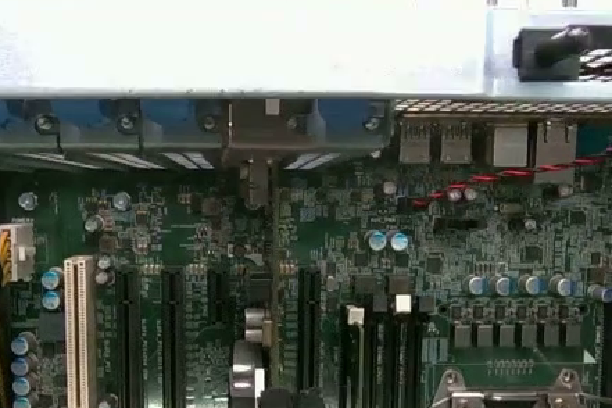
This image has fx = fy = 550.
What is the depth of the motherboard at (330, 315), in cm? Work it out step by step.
True span ≈ 27.6 cm
Edges: (11, 311), (608, 319)
Apparent span = √((608 − 11)² + (319 − 311)²) = 597 px
Depth = focal length × true span / apparent span = 550 × 27.6 / 597 = 25.4 cm
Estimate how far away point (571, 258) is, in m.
0.251
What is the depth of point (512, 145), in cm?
21.9
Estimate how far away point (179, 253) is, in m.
0.246
